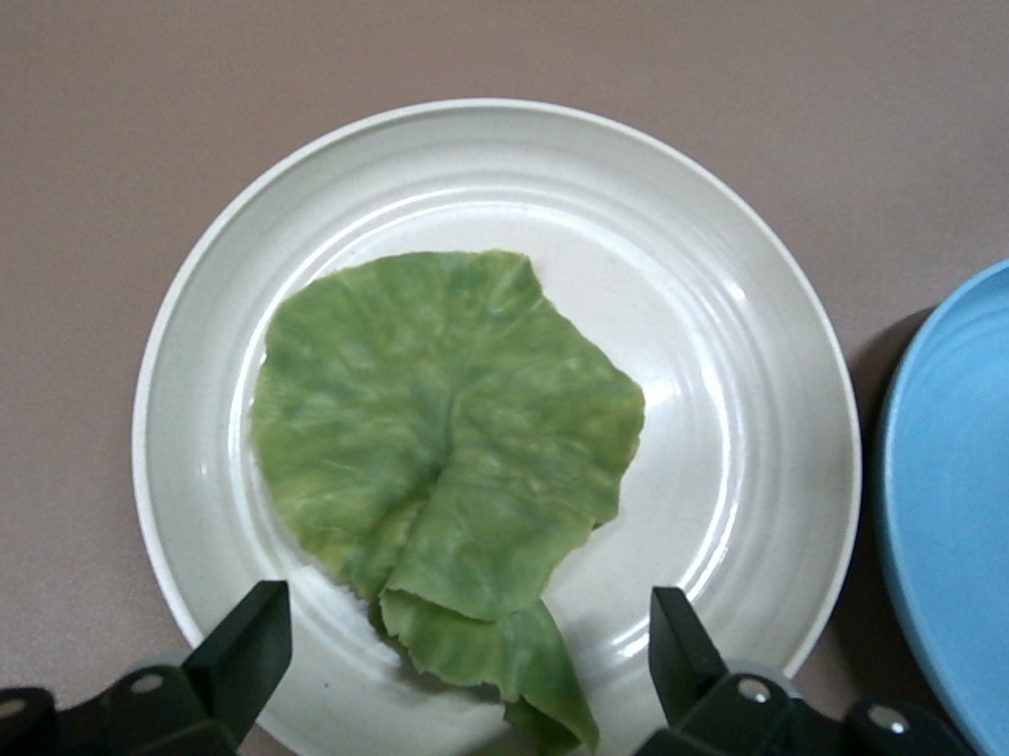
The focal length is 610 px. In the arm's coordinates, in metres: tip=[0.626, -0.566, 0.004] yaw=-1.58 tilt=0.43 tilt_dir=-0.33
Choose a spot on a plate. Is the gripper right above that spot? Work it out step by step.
Plate: pixel (943, 444)
Going straight down, the gripper lands at: (471, 615)
Gap right in the image ~ 0.158 m
Gap up in the image ~ 0.048 m
Image right, in the arm's axes = (cos(yaw), sin(yaw)) = (cos(-1.58), sin(-1.58)) = (-0.009, -1.000)
Image up, in the arm's axes = (-sin(yaw), cos(yaw)) = (1.000, -0.009)
Move = gap right * image right + gap up * image up = 0.158 * (-0.009, -1.000) + 0.048 * (1.000, -0.009) = (0.047, -0.158) m
Target = tip + move = (0.626, -0.566) + (0.047, -0.158) = (0.673, -0.724) m
Length of the move = sqrt(0.047**2 + (-0.158)**2) = 0.165 m
Lined up (within 0.02 m)? 0.165 >= 0.02, so no
